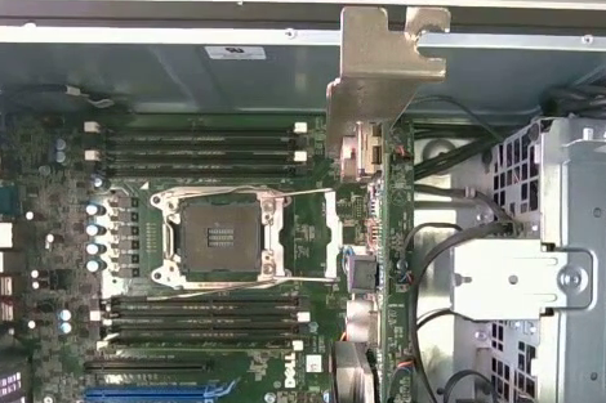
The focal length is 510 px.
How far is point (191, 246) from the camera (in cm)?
37.3
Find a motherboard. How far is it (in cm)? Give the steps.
Location: (205, 253)
Opposite edges: (17, 329), (405, 329)
Size in pixels = 405 − 17 = 388 px
Actual size ≈ 28.7 cm
Depth = focal length × actual size ÷ size in pixels = 510 × 28.7 ÷ 388 = 37.7 cm
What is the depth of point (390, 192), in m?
0.38
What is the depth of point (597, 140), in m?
0.25
